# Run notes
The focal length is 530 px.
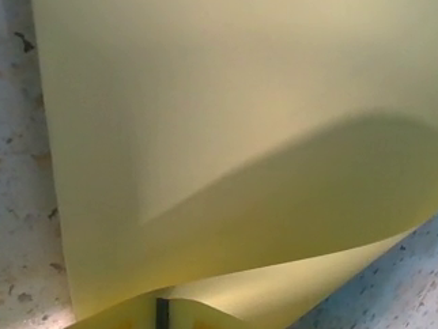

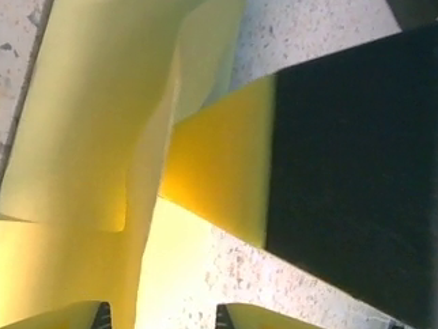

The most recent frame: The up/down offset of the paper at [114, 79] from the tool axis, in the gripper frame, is 0.02 meters up.
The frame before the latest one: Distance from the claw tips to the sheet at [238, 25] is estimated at 0.05 meters.
